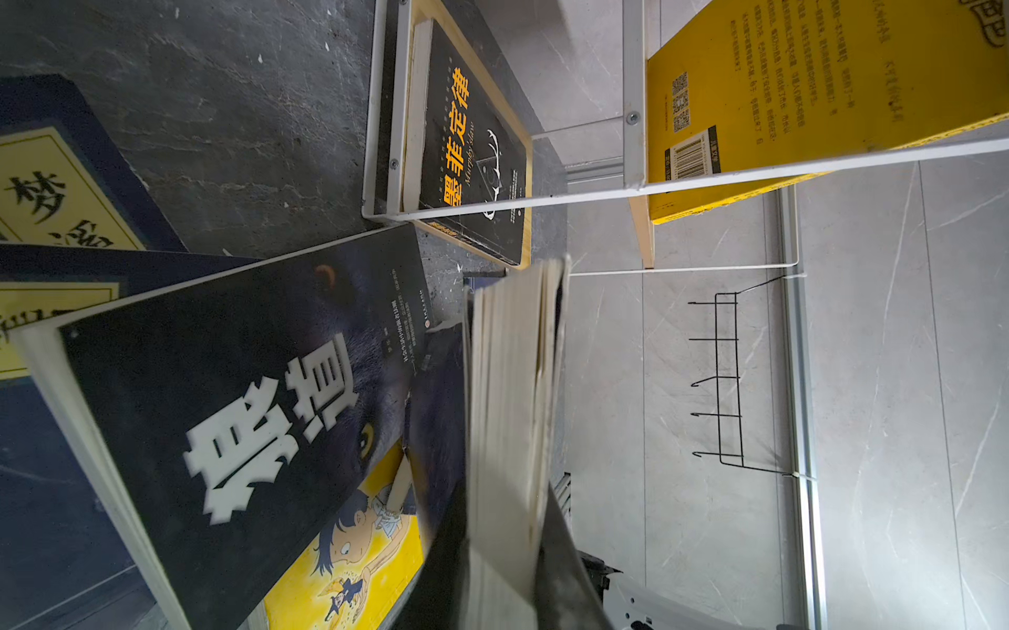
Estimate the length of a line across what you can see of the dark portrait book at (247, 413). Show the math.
Physical span ~ 14.1 cm
Edge pixels: (211, 276), (289, 566)
Span in the image = sqrt((289 - 211)**2 + (566 - 276)**2) = 300 px
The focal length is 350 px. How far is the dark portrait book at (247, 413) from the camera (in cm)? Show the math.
Distance from the camera = focal length * physical span / span in the image = 350 * 14.1 / 300 = 16.4 cm
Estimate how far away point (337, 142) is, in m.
0.257
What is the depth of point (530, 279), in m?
0.069
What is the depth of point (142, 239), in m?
0.150
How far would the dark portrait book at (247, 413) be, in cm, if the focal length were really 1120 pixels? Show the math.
Distance from the camera = focal length * physical span / span in the image = 1120 * 14.1 / 300 = 52.6 cm
